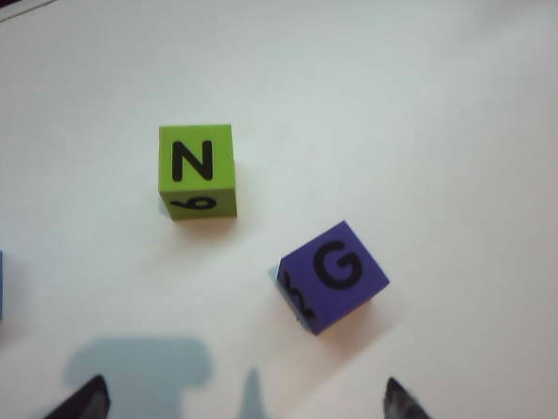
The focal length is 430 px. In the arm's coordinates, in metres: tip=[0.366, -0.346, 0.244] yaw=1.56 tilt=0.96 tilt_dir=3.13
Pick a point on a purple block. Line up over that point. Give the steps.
Purple block: pixel (331, 274)
Spot straight below the gripper: (264, 418)
Gap right in the image ≈ 0.039 m
Gap up in the image ≈ 0.079 m
Image right, in the arm's axes = (cos(yaw), sin(yaw)) = (cos(1.56), sin(1.56)) = (0.011, 1.000)
Image up, in the arm's axes = (-sin(yaw), cos(yaw)) = (-1.000, 0.011)
Move = gap right * image right + gap up * image up = 0.039 * (0.011, 1.000) + 0.079 * (-1.000, 0.011) = (-0.079, 0.040) m
Target = tip + move = (0.366, -0.346) + (-0.079, 0.040) = (0.287, -0.306) m
Length of the move = sqrt((-0.079)^2 + 0.040^2) = 0.089 m
Lined up before moving (within 0.02 m)? 0.089 >= 0.02, so no
